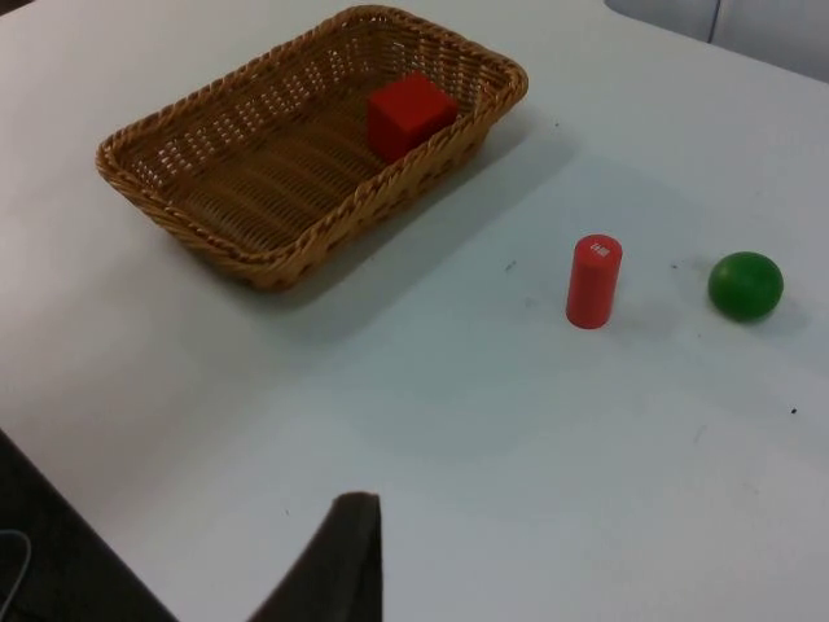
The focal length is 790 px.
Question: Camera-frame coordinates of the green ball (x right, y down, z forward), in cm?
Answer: [20.6, -2.9, 49.3]

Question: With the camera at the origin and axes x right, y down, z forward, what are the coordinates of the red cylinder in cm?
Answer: [11.0, -3.2, 48.4]

